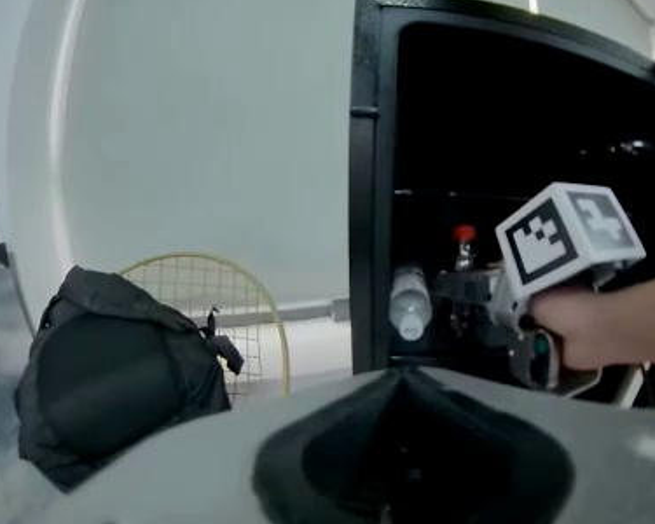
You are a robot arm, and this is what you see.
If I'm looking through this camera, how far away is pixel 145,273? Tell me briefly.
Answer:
637 millimeters or so.
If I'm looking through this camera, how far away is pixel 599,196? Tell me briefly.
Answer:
121 millimeters or so.
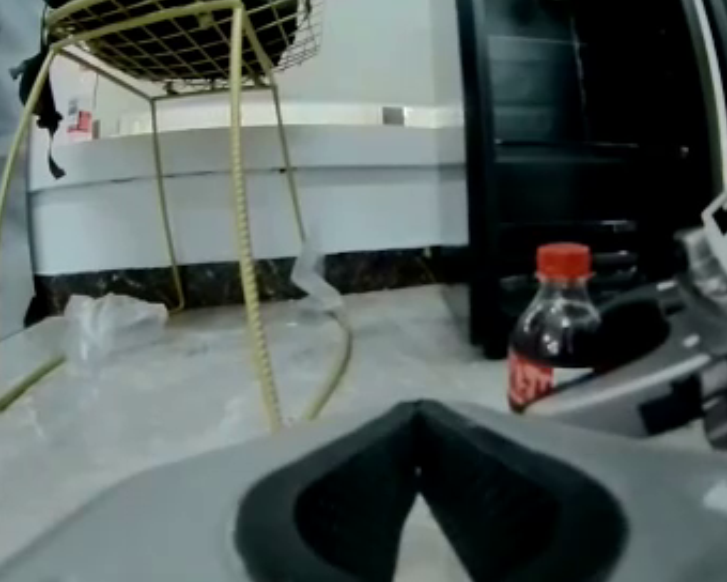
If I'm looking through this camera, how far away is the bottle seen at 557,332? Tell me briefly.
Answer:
152 millimeters or so.
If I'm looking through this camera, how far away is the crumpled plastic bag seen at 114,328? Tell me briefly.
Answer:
396 millimeters or so.
